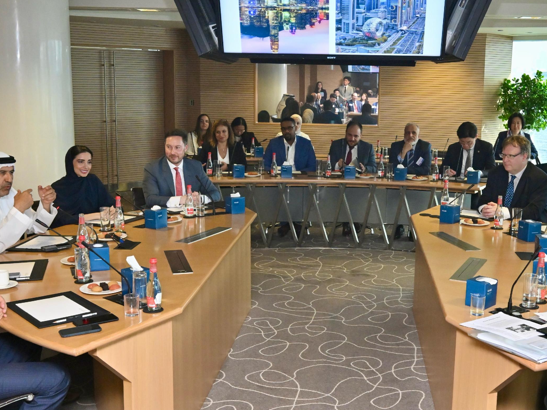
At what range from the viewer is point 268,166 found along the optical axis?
8790mm

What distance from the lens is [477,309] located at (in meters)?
3.51

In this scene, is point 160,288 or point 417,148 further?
point 417,148

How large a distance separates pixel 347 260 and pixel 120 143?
18.8ft

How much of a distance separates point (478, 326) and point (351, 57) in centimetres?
385

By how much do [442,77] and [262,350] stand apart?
305 inches

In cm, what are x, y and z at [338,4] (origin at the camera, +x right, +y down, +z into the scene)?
(59, -181, 638)

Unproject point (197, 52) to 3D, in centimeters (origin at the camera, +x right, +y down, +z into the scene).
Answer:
(-72, -146, 689)

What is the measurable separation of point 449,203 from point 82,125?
7.34 metres

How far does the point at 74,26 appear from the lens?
1134 cm

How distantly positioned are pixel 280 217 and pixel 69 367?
462cm

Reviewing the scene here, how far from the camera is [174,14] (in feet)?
32.9

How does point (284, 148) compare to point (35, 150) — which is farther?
point (284, 148)

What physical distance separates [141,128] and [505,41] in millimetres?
6359

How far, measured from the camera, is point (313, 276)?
23.4 ft

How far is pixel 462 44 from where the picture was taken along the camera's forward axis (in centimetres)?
632

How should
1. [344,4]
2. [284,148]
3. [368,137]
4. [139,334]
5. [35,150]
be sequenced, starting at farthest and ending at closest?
[368,137], [284,148], [35,150], [344,4], [139,334]

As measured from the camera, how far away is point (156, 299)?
140 inches

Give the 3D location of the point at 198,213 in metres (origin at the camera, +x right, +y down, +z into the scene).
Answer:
(-0.61, 0.07, 5.93)

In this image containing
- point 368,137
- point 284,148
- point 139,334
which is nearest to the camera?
point 139,334

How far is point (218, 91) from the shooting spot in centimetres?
1205

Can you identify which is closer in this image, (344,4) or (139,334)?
(139,334)

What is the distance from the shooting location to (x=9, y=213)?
4641 mm
